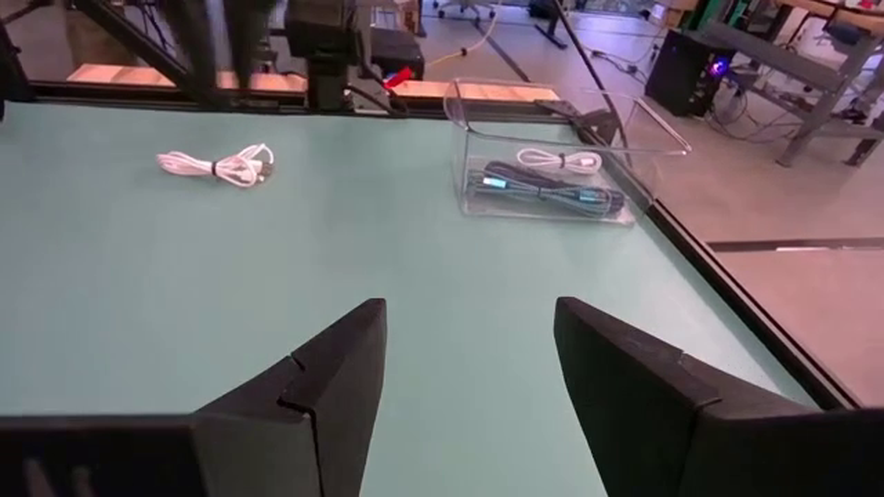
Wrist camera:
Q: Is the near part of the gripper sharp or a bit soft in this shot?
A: A bit soft
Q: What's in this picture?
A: A gripper's two black fingers over a pale green tabletop with a bundled white cable and a clear container holding more bundled cables.
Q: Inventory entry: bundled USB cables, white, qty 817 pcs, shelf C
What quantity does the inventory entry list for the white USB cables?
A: 817 pcs
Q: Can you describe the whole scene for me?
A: Two dark gripper fingers reach in over a pale green work surface with dark edging. A tied white cable lies toward the back left, and a clear container with bundled cables sits toward the back right. Beyond the table is a workshop-like floor with cords, equipment and a black box with a glowing light.
Q: How much space is there between your fingertips and the point at pixel column 561, row 176?
A: 375 millimeters
